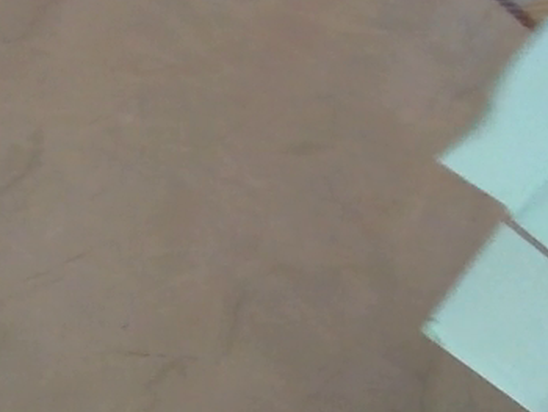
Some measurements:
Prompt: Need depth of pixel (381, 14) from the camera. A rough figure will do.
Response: 58 cm

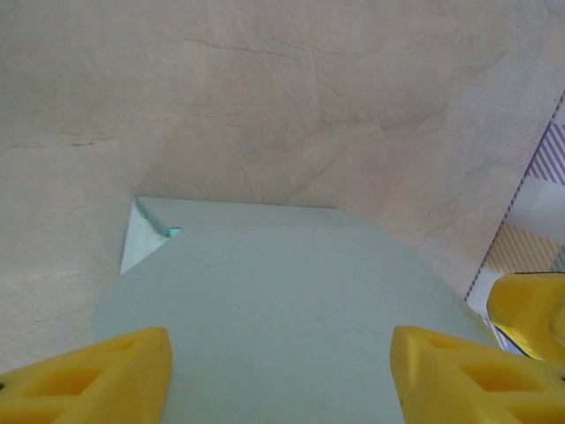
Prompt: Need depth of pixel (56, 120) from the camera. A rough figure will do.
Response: 13 cm

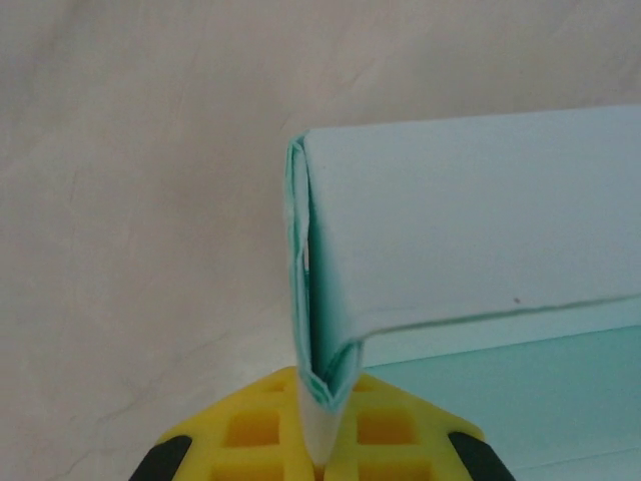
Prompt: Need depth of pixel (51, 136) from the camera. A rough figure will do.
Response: 12 cm

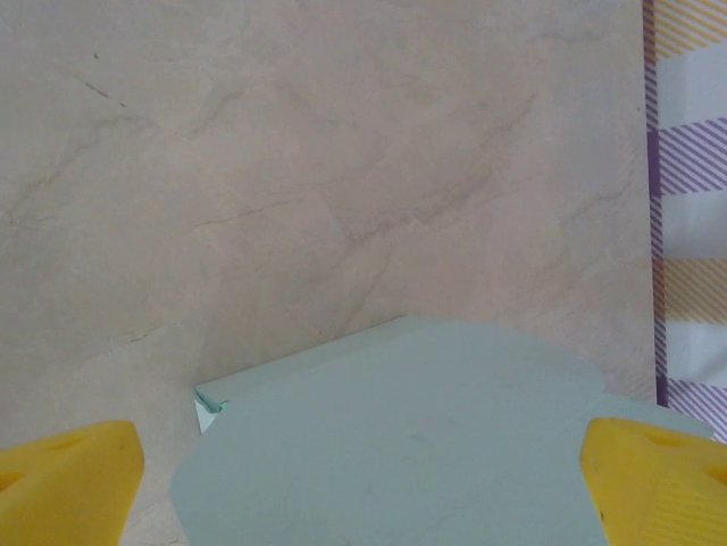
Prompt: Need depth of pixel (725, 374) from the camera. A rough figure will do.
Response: 59 cm

